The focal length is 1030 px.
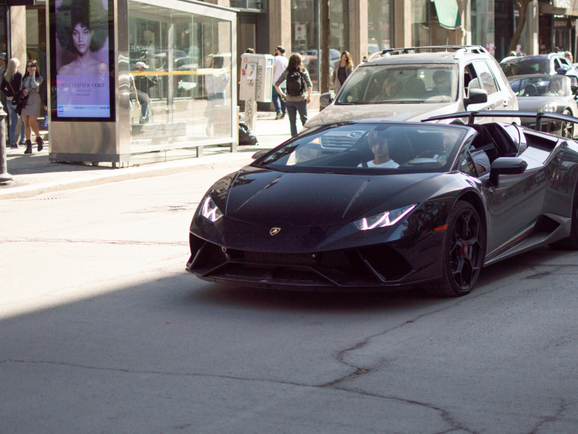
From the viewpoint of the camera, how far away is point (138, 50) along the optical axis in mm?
17326

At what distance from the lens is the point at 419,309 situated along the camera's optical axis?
6921 mm

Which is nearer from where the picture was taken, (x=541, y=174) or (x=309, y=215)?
(x=309, y=215)

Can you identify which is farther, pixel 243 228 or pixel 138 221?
pixel 138 221

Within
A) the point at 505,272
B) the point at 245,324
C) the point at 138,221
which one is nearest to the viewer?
the point at 245,324

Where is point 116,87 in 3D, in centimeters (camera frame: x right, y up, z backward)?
(-279, 210, -1681)

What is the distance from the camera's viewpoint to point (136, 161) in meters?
18.2

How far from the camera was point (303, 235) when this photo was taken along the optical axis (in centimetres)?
672

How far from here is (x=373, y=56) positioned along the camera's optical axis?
52.8ft

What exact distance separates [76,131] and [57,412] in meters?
12.9

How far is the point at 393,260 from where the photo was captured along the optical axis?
266 inches

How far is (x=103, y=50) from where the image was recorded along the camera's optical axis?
16899mm

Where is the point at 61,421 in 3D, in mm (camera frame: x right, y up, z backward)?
(-1038, -930, -4796)

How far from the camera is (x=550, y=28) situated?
164 feet

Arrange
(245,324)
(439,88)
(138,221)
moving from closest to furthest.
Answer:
(245,324), (138,221), (439,88)

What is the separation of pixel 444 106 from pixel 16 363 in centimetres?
974

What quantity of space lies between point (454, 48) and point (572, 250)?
7.83 metres

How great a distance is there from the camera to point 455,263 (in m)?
7.19

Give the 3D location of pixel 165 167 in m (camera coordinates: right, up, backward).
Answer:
(-2.07, 0.83, -17.40)

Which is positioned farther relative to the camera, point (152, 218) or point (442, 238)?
point (152, 218)

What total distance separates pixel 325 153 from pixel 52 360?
9.37 feet

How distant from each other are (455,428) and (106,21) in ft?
43.9

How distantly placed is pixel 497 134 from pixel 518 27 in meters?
24.1
